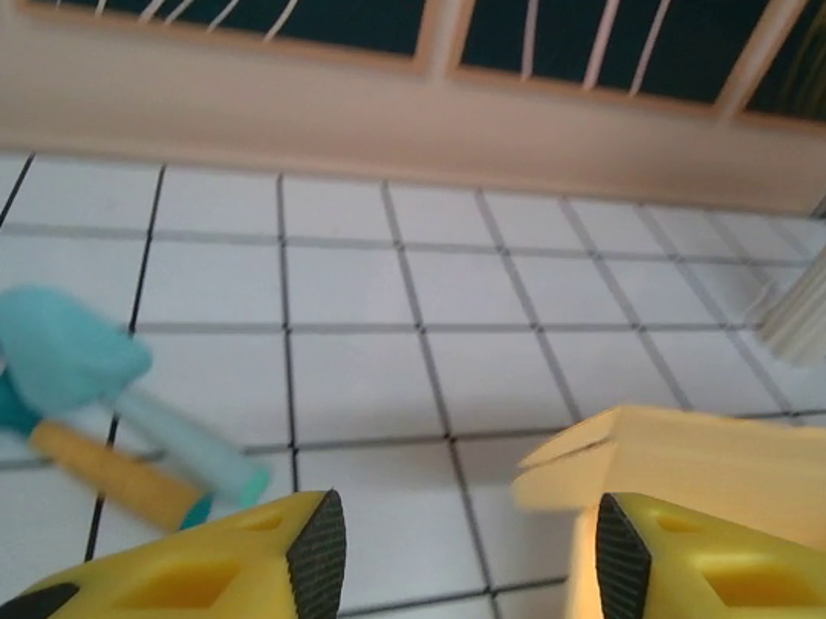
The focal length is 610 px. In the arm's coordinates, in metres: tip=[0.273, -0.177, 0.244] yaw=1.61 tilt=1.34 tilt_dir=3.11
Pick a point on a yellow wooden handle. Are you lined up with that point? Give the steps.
Yellow wooden handle: at (156, 495)
Where the gripper would land, going straight down: below the image
Offset right in the image ≈ -0.101 m
Offset up in the image ≈ 0.116 m
Image right, in the arm's axes = (cos(yaw), sin(yaw)) = (cos(1.61), sin(1.61)) = (-0.039, 0.999)
Image up, in the arm's axes = (-sin(yaw), cos(yaw)) = (-0.999, -0.039)
Move = offset right * image right + offset up * image up = -0.101 * (-0.039, 0.999) + 0.116 * (-0.999, -0.039) = (-0.112, -0.105) m
Goal = tip + move = (0.273, -0.177) + (-0.112, -0.105) = (0.161, -0.282) m
Distance to move = sqrt((-0.112)^2 + (-0.105)^2) = 0.154 m
Lined up (within 0.02 m)? 0.154 >= 0.02, so no
